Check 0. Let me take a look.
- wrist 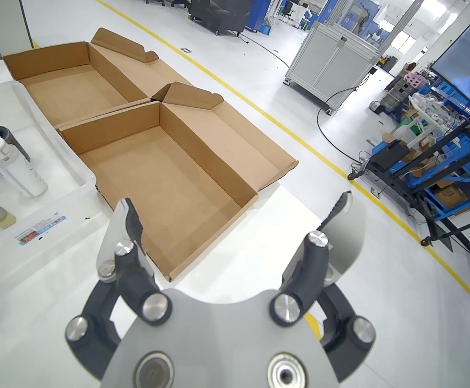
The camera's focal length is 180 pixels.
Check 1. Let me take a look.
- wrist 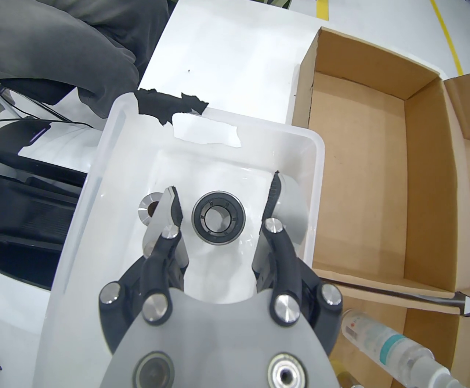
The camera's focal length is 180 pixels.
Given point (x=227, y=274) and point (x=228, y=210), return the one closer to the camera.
Point (x=228, y=210).
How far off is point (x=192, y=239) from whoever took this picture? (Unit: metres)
~0.23 m.
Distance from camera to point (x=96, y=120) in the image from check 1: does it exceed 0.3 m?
Yes.
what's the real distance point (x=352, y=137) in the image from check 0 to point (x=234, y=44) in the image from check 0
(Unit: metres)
~2.62 m.
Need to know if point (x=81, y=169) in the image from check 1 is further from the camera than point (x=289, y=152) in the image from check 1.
Yes.
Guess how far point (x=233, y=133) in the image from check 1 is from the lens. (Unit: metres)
~0.18 m.
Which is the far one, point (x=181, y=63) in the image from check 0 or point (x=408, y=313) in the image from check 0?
Point (x=181, y=63) in the image from check 0.
